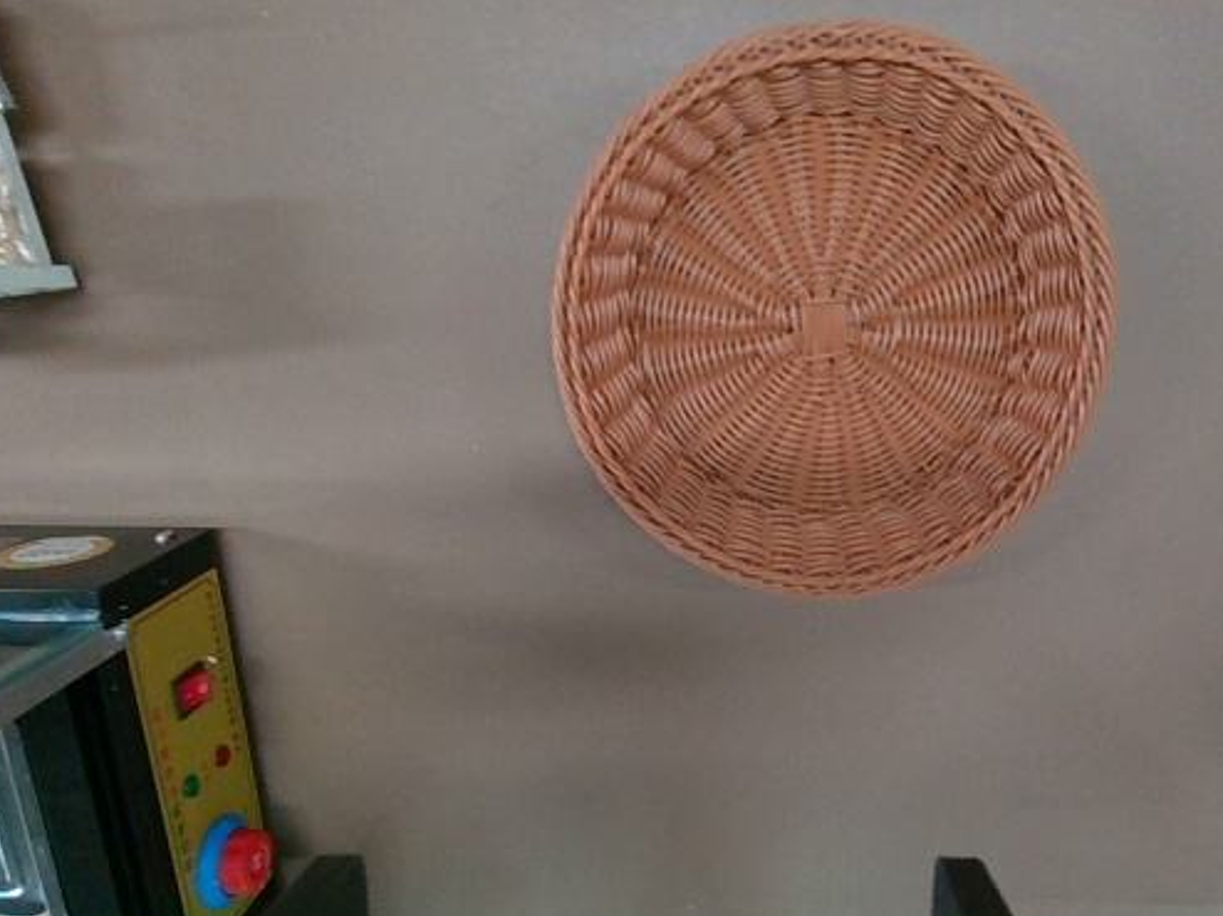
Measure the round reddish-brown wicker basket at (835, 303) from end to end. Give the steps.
True size ~ 28.8 cm
Endpoints: (834, 25), (834, 592)
Apparent size = 592 - 25 = 567 px
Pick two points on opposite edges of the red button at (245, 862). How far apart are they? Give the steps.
True size ~ 4.2 cm
Endpoints: (245, 830), (245, 894)
Apparent size = 894 - 830 = 64 px
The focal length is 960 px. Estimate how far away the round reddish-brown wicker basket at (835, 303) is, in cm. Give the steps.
Distance = focal length * true size / apparent size = 960 * 28.8 / 567 = 48.8 cm
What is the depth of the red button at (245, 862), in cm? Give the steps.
Distance = focal length * true size / apparent size = 960 * 4.2 / 64 = 63.0 cm
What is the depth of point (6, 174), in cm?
51.9
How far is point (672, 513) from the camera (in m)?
0.547
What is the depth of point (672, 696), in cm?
63.5
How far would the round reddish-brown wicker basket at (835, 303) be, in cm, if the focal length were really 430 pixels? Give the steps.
Distance = focal length * true size / apparent size = 430 * 28.8 / 567 = 21.8 cm
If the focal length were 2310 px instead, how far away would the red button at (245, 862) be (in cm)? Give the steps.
Distance = focal length * true size / apparent size = 2310 * 4.2 / 64 = 151.6 cm
